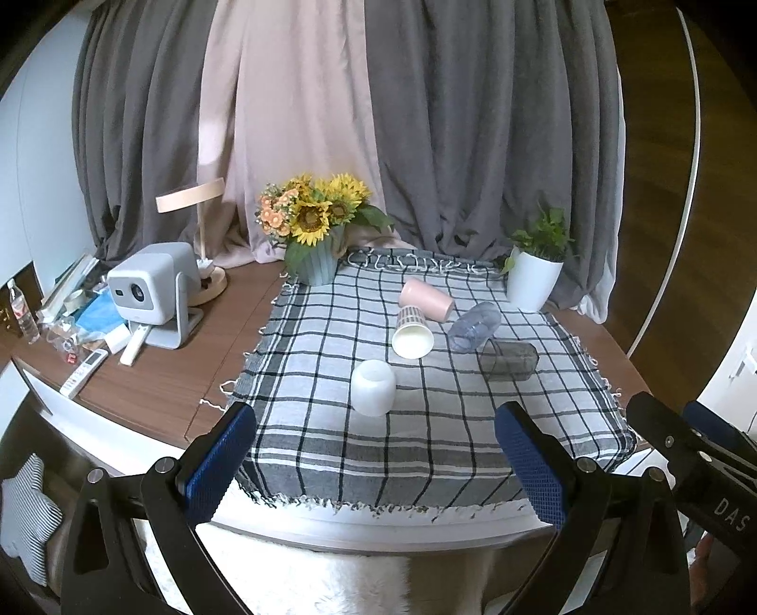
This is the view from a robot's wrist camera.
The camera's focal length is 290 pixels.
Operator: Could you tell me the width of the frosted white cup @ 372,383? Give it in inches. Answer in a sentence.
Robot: In reality, the frosted white cup @ 372,383 is 2.4 inches wide.
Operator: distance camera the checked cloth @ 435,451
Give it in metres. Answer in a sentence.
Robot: The distance between the lens and the checked cloth @ 435,451 is 0.358 metres.
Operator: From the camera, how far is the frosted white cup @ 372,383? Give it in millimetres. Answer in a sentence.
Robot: The distance between the lens and the frosted white cup @ 372,383 is 380 millimetres.
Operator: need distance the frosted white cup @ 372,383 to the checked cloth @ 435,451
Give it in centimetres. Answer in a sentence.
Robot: Between the frosted white cup @ 372,383 and the checked cloth @ 435,451, the distance is 12.7 centimetres.
